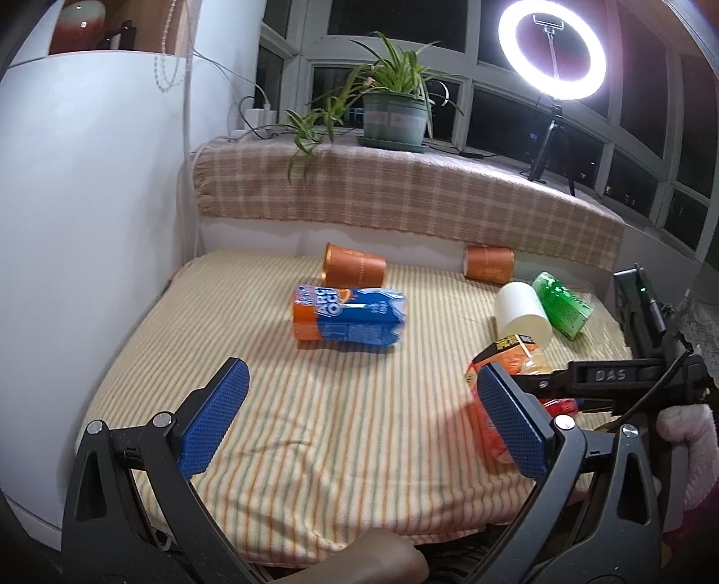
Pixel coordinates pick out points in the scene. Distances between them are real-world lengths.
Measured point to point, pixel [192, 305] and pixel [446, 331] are fourteen inches apart.
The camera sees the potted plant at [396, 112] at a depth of seventeen inches.
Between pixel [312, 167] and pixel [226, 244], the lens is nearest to pixel [312, 167].
